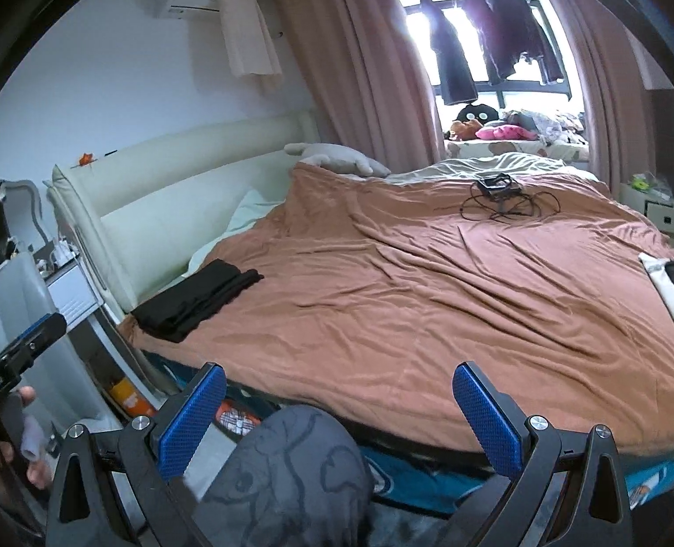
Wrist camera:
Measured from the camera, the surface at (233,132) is 137.3cm away.
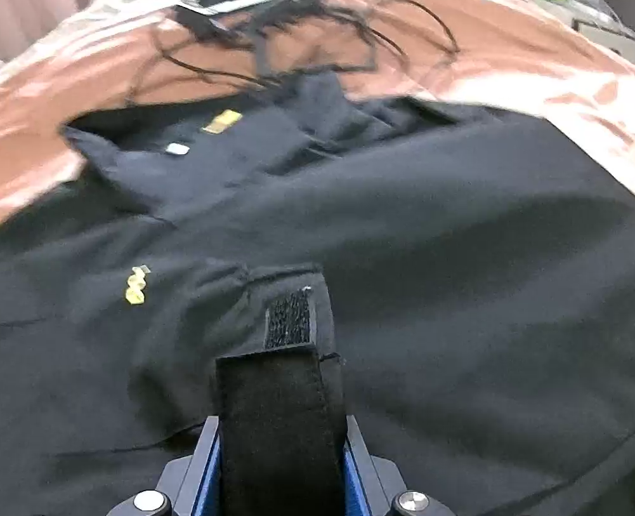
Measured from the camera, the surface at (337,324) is 17.0cm away.
